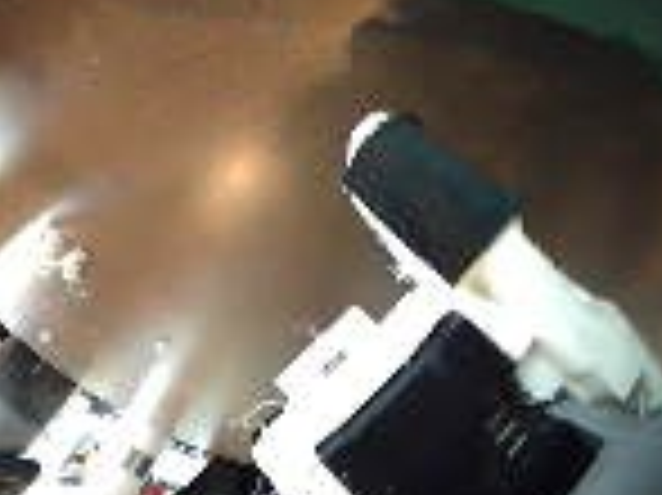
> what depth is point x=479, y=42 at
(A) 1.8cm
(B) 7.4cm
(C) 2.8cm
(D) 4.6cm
(B)
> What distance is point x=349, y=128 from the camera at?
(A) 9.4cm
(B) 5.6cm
(A)
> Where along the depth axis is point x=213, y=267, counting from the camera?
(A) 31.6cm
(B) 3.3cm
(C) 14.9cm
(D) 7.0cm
(C)
